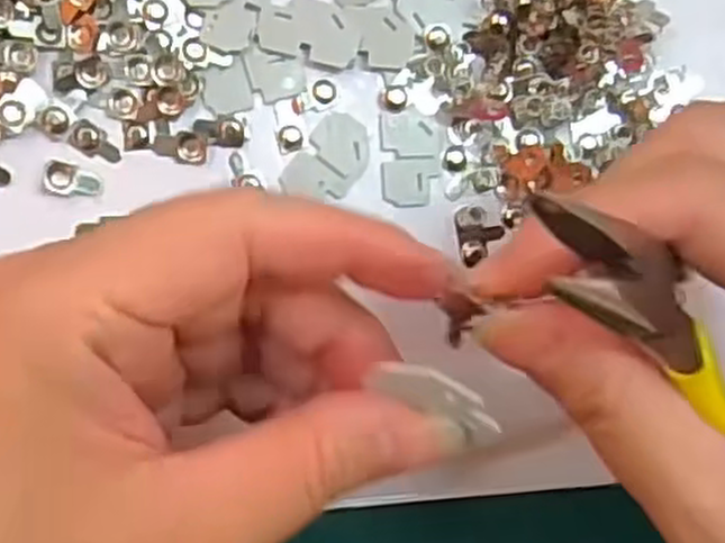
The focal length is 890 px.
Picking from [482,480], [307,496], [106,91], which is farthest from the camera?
[482,480]

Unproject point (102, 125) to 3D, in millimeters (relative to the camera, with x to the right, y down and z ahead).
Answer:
(-66, -37, 223)

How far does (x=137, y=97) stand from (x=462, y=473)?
132 mm

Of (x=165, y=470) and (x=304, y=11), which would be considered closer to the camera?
(x=165, y=470)

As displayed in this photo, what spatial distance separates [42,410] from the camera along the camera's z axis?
140mm

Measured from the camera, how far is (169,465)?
0.15 meters

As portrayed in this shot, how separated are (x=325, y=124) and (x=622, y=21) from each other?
86 millimetres

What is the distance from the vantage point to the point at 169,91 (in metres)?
0.22

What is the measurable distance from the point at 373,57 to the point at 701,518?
0.441 feet

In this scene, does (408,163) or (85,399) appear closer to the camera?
(85,399)

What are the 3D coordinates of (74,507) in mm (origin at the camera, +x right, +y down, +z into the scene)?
(-46, 38, 142)

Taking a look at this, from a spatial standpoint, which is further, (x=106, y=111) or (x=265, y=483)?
(x=106, y=111)

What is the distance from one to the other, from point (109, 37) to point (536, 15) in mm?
113

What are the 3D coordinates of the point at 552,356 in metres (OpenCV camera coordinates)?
(0.035, 0.016, 0.169)

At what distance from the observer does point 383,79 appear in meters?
0.23

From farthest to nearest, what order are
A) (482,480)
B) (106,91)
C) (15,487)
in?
1. (482,480)
2. (106,91)
3. (15,487)

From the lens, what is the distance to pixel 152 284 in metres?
0.15

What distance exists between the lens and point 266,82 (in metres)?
0.23

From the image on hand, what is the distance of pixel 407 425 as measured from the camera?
16.8cm

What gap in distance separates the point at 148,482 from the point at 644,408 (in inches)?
3.49

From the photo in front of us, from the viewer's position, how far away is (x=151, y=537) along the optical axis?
0.15m

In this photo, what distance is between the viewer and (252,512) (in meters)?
0.16

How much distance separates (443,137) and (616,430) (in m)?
0.10
